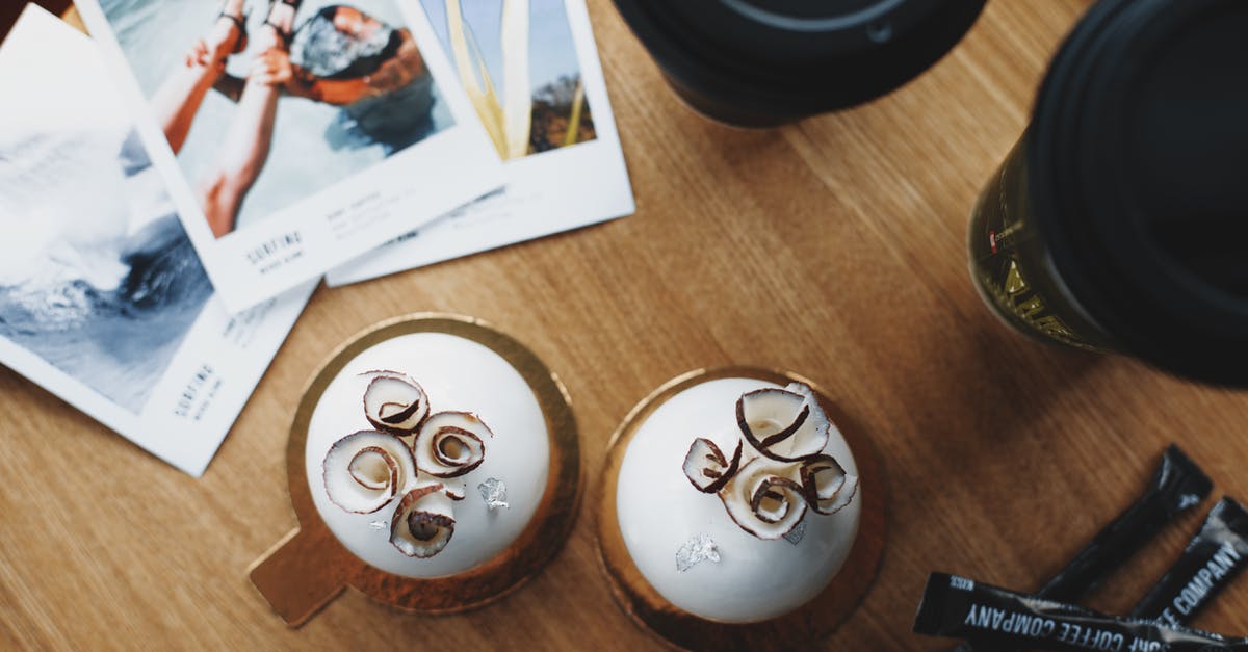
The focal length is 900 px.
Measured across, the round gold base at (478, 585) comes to 86 mm.
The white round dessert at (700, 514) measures 58 mm across.
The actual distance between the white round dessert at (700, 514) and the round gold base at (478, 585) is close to 88 mm.
